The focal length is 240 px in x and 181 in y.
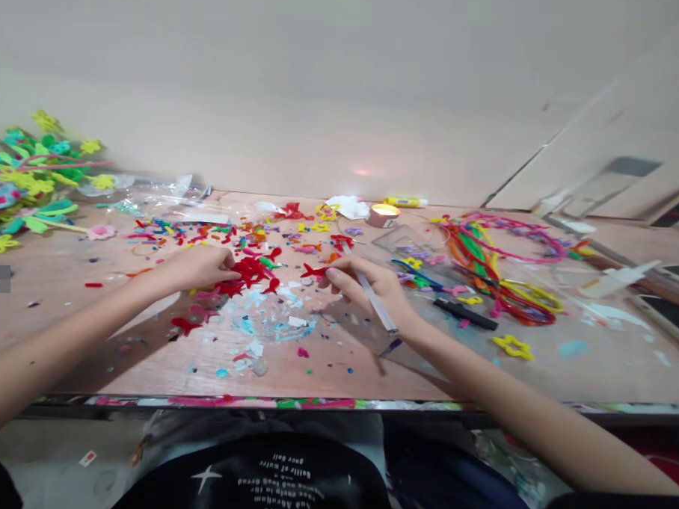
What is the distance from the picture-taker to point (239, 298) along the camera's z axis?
12.22 inches

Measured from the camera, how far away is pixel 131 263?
0.314 meters

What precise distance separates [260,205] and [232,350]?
35.9 cm

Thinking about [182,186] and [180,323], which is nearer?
[180,323]

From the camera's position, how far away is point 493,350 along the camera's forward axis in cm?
34.4

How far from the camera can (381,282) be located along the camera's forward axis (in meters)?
0.249

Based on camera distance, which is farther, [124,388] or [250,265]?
[250,265]

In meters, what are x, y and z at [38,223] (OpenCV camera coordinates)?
(-0.509, -0.074, 0.307)

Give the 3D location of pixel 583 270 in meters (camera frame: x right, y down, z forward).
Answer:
(0.454, 0.043, 0.578)

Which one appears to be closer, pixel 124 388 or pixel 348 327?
pixel 124 388

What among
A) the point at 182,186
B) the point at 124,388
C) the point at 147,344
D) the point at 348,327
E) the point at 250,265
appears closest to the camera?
the point at 124,388

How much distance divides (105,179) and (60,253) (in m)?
0.253

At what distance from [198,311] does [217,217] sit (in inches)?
11.06

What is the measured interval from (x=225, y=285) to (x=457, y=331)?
0.325 meters

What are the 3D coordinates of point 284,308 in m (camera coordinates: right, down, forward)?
(-0.076, 0.098, 0.316)

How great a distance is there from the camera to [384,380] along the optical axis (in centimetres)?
26.8

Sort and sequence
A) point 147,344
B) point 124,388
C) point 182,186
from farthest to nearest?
1. point 182,186
2. point 147,344
3. point 124,388

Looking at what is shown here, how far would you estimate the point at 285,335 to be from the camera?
0.918 feet

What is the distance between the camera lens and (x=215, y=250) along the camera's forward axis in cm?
27.8

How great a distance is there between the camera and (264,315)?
0.296 metres

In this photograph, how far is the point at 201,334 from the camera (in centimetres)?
25.0

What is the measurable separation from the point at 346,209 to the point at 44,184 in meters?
0.583

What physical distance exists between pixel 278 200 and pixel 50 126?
0.491 m
